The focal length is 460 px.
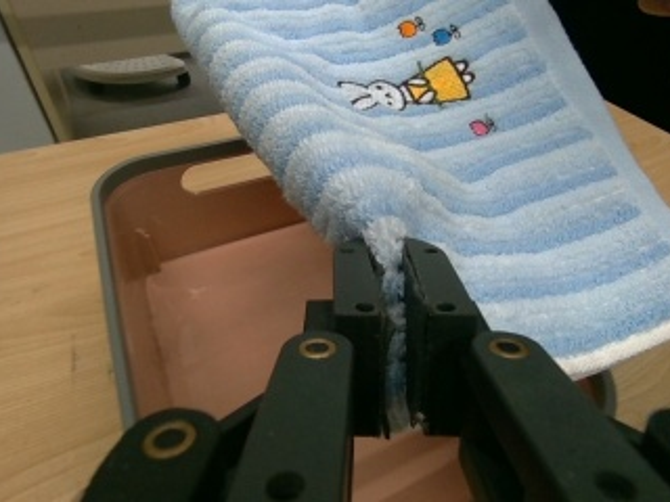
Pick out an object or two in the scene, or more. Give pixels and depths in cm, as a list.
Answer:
- towel (480,137): 18.3 cm

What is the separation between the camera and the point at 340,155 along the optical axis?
0.13 metres

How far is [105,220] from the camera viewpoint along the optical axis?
262 mm

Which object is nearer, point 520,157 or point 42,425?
point 520,157

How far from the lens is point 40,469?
0.24 meters

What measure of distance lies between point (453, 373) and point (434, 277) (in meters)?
0.02

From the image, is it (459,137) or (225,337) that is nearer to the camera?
(459,137)

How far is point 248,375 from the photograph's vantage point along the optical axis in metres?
0.28

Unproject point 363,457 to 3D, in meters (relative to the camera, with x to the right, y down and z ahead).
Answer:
(0.016, 0.114, 0.251)

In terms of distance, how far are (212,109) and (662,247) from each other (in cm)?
174.2

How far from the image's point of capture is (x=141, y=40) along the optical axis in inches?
50.86

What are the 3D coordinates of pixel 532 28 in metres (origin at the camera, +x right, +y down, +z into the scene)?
(0.088, -0.100, 0.201)

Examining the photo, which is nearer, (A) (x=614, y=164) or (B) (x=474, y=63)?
(A) (x=614, y=164)

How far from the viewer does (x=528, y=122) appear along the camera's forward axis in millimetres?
185

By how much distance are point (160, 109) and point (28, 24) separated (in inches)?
22.54

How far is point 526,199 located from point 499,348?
0.11 m

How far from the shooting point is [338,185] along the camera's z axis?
12.3 centimetres

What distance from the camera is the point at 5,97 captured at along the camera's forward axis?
1185 millimetres
